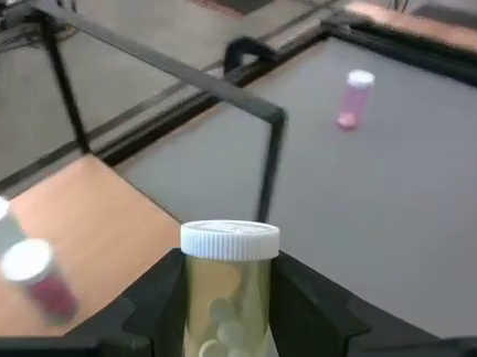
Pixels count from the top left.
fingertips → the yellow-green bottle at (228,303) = 2 cm
